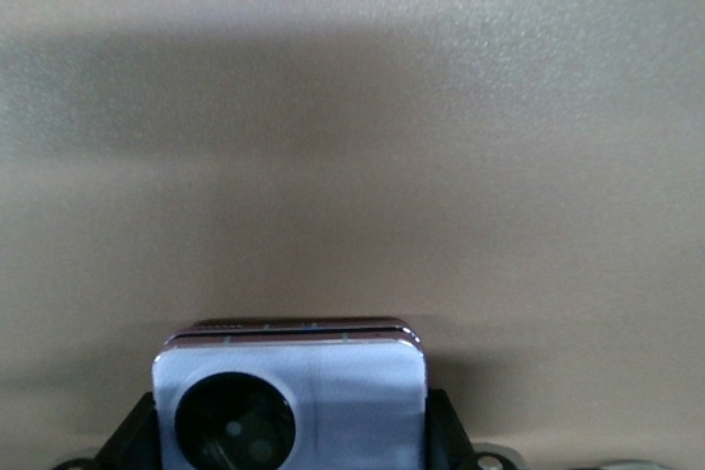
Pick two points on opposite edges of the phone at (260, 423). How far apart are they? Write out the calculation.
Real size ~ 7.2 cm
Endpoints: (159, 423), (424, 423)
Size in the image = 424 - 159 = 265 px
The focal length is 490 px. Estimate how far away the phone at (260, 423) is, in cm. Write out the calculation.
Distance = focal length * real size / size in the image = 490 * 7.2 / 265 = 13.3 cm
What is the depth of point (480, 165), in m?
0.130
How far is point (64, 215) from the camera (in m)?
0.138
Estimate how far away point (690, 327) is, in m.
0.140
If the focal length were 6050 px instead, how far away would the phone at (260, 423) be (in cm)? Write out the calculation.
Distance = focal length * real size / size in the image = 6050 * 7.2 / 265 = 164.4 cm
